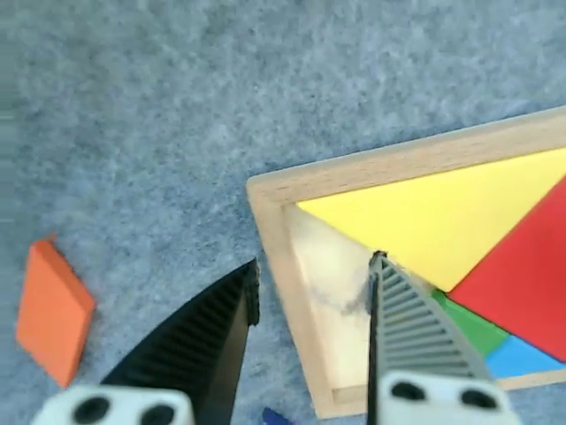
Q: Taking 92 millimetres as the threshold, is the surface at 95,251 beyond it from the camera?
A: yes
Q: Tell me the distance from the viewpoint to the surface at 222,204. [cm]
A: Around 14.8 centimetres.
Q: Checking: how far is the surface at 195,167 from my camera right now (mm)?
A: 141 millimetres or so.
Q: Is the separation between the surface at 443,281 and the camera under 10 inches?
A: yes
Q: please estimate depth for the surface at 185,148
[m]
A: 0.138 metres or so.
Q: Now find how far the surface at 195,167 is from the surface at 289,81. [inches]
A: Best guess: 1.7 inches.
